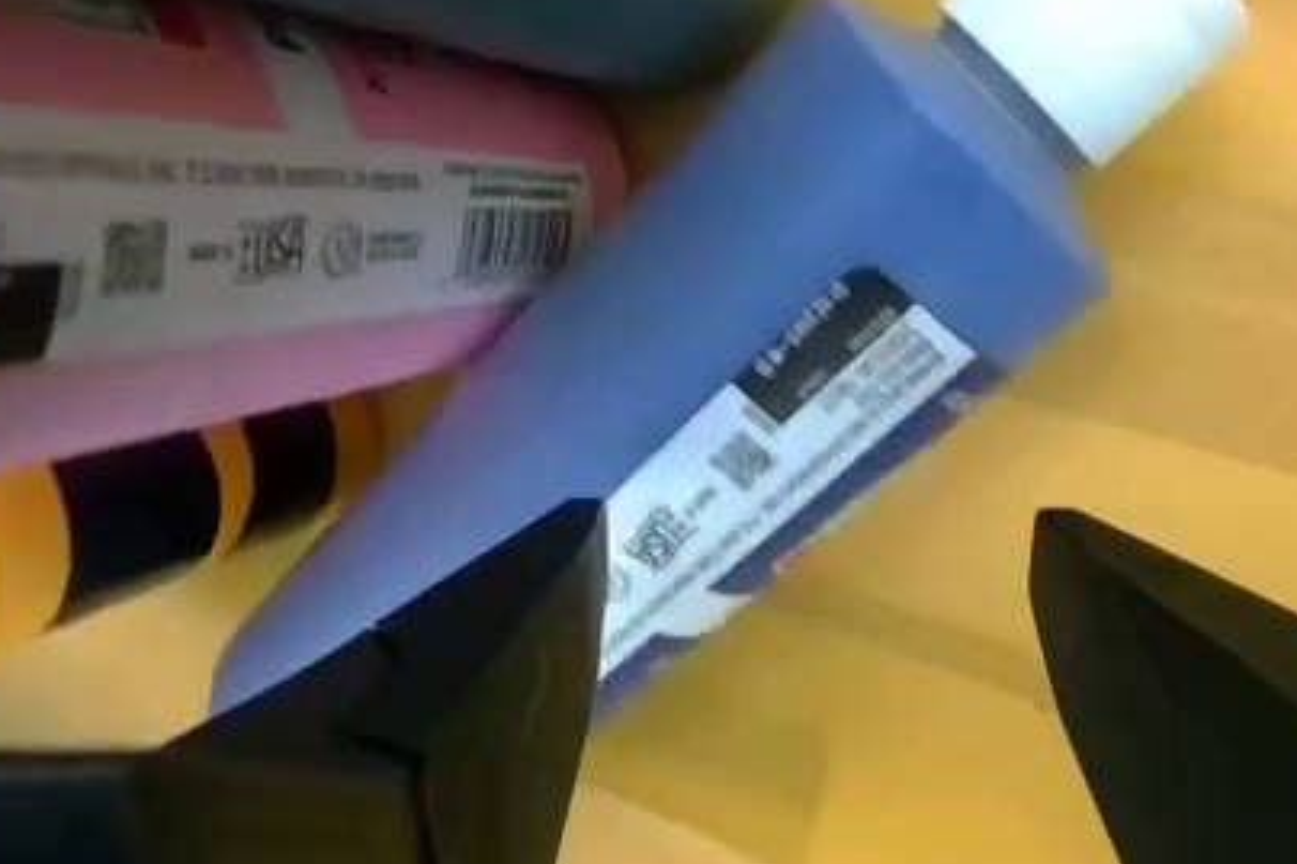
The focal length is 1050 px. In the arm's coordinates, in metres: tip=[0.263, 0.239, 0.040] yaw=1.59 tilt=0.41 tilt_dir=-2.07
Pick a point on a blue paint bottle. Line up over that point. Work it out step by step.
Blue paint bottle: pixel (759, 428)
Going straight down, the gripper lands at: (840, 526)
Gap right in the image ~ -0.008 m
Gap up in the image ~ 0.011 m
Image right, in the arm's axes = (cos(yaw), sin(yaw)) = (cos(1.59), sin(1.59)) = (-0.019, 1.000)
Image up, in the arm's axes = (-sin(yaw), cos(yaw)) = (-1.000, -0.019)
Move = gap right * image right + gap up * image up = -0.008 * (-0.019, 1.000) + 0.011 * (-1.000, -0.019) = (-0.011, -0.008) m
Goal = tip + move = (0.263, 0.239) + (-0.011, -0.008) = (0.252, 0.231) m
Length of the move = sqrt((-0.011)**2 + (-0.008)**2) = 0.014 m
Lined up before the move (within 0.02 m)? 0.014 < 0.02, so yes
